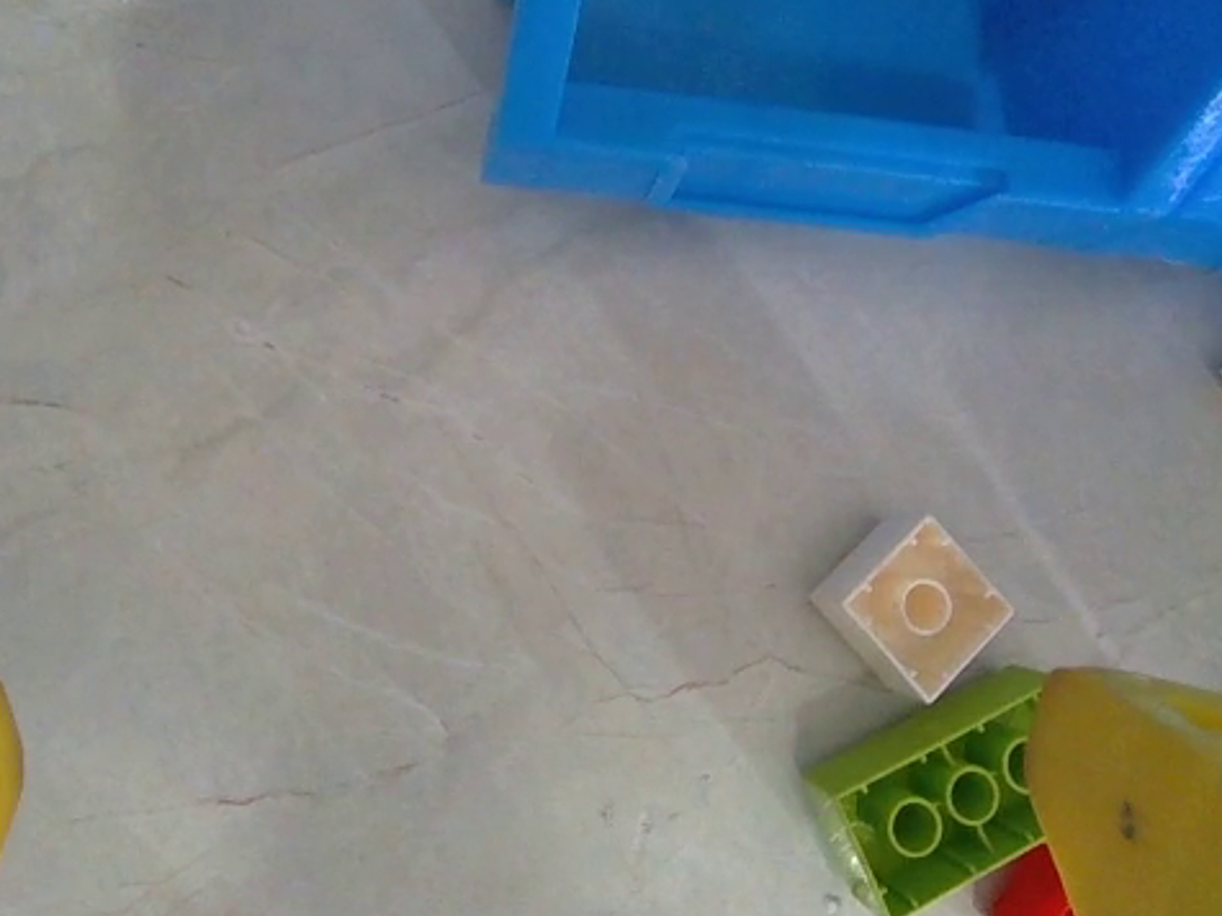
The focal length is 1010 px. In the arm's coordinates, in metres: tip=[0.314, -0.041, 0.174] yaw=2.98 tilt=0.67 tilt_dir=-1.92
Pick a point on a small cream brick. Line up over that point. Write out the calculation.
Small cream brick: pixel (906, 598)
Where the gripper would land: (423, 620)
Offset right in the picture ≈ 0.114 m
Offset up in the picture ≈ 0.004 m
Picture right, in the arm's axes = (cos(yaw), sin(yaw)) = (cos(2.98), sin(2.98)) = (-0.987, 0.161)
Picture up, in the arm's axes = (-sin(yaw), cos(yaw)) = (-0.161, -0.987)
Move = offset right · picture right + offset up · picture up = 0.114 · (-0.987, 0.161) + 0.004 · (-0.161, -0.987) = (-0.113, 0.014) m
New position = tip + move = (0.314, -0.041) + (-0.113, 0.014) = (0.201, -0.027) m
Distance to move = √((-0.113)² + 0.014²) = 0.114 m
Lined up before moving (within 0.02 m)? 0.114 ≥ 0.02, so no
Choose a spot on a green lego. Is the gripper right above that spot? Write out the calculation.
Green lego: pixel (924, 811)
Where the gripper would land: (423, 620)
Offset right in the picture ≈ 0.115 m
Offset up in the picture ≈ -0.043 m
Picture right, in the arm's axes = (cos(yaw), sin(yaw)) = (cos(2.98), sin(2.98)) = (-0.987, 0.161)
Picture up, in the arm's axes = (-sin(yaw), cos(yaw)) = (-0.161, -0.987)
Move = offset right · picture right + offset up · picture up = 0.115 · (-0.987, 0.161) + (-0.043) · (-0.161, -0.987) = (-0.107, 0.061) m
New position = tip + move = (0.314, -0.041) + (-0.107, 0.061) = (0.207, 0.020) m
Distance to move = √((-0.107)² + 0.061²) = 0.123 m
Lined up (within 0.02 m)? 0.123 ≥ 0.02, so no
